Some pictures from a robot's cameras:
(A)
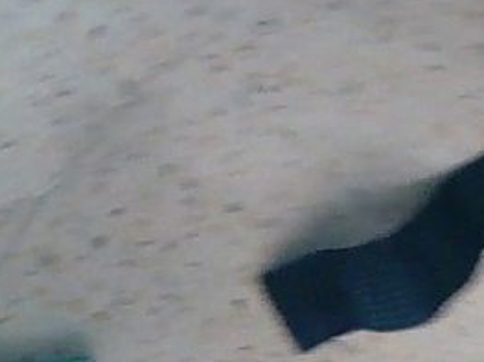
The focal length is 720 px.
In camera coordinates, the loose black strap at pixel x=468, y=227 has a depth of 19.9 centimeters.
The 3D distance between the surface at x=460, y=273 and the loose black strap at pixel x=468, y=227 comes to 1.7 centimeters.
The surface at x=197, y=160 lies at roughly 18.9 centimeters from the camera.
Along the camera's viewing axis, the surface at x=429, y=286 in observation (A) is 18.0 centimeters out.
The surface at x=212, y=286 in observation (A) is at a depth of 19.2 centimeters.
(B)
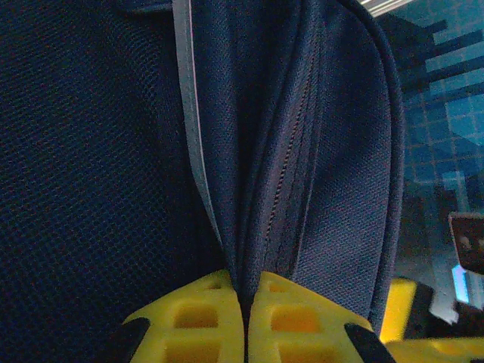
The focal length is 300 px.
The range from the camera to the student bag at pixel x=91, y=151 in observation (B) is 10.3 centimeters.
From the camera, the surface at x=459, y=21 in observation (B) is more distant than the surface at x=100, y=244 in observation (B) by 40.9 centimeters.
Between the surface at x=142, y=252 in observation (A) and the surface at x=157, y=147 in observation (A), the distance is 2.8 centimeters.
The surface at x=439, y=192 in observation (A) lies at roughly 20.1 centimeters from the camera.
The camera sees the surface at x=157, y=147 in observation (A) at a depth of 18.7 centimeters.
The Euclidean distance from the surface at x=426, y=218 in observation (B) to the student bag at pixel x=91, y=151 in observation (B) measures 65.2 centimeters.
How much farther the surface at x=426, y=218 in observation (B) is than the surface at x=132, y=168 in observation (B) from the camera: 48.7 centimeters.
